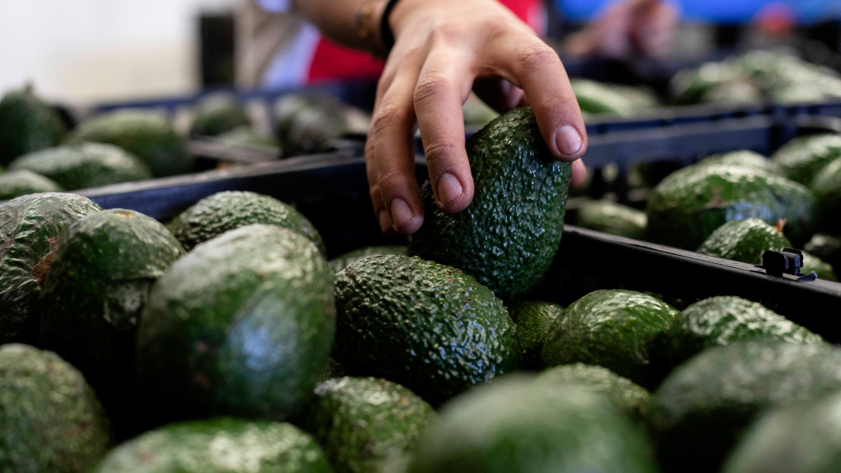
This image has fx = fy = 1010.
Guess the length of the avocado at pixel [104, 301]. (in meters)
about 0.092 meters

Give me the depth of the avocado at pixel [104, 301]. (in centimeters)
about 40.5 centimeters

